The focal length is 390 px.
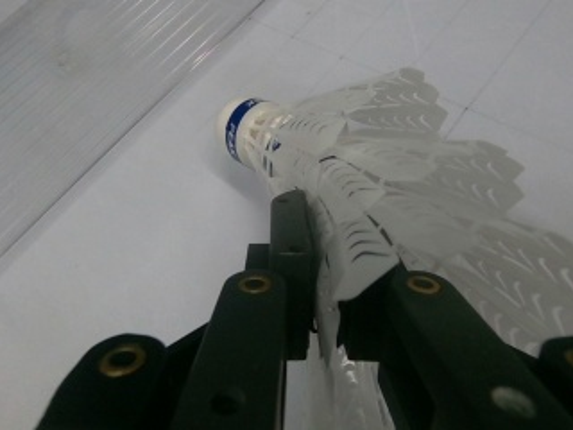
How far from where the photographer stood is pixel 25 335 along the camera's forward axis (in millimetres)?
147

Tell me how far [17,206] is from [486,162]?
196 millimetres

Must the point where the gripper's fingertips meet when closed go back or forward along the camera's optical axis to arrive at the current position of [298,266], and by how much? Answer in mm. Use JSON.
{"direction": "back", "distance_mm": 34}

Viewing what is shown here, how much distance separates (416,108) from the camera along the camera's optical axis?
0.499 ft

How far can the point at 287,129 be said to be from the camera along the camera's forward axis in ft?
0.41

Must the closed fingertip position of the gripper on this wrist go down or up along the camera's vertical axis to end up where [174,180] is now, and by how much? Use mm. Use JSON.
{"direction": "up", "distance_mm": 21}

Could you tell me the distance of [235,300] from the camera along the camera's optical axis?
0.221ft

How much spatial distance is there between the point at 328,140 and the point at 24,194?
0.487 ft

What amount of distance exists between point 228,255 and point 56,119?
126 millimetres

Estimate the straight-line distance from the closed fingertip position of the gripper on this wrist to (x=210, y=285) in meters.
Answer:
0.05

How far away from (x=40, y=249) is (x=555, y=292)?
0.18 metres

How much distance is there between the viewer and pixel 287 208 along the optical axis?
98 mm

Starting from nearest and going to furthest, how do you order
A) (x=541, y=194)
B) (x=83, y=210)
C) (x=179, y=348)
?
(x=179, y=348)
(x=541, y=194)
(x=83, y=210)

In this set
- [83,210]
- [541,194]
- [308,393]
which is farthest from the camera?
[83,210]

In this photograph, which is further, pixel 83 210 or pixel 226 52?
pixel 226 52

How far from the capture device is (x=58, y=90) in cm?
20.6

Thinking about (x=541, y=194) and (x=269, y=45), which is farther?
(x=269, y=45)

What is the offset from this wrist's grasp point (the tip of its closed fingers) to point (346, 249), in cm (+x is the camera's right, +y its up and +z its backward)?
(0.4, -0.1, 2.7)

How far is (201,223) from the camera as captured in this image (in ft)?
0.50

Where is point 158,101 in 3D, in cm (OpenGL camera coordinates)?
(-6.2, 5.5, -18.8)

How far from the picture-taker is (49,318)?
0.488ft

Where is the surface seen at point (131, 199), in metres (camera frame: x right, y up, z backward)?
(-0.066, 0.007, -0.165)

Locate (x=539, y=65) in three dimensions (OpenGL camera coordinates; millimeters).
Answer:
(101, 60, -154)

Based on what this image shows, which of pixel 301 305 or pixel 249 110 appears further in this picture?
pixel 249 110

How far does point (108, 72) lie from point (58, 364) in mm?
145

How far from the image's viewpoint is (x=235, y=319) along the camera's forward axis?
6.2 centimetres
